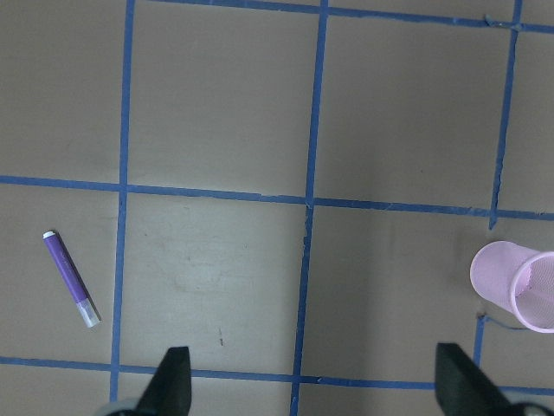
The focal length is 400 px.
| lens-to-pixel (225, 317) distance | 0.529 meters. |
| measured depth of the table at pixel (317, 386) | 0.539 meters. |
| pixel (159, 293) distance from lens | 0.526 meters. |
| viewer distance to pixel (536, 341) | 0.539 meters. |
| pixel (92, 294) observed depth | 0.524 meters. |
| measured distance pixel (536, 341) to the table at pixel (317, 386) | 0.302 meters. |
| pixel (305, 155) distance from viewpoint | 0.514 meters. |
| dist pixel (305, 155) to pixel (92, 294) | 0.332 meters. |
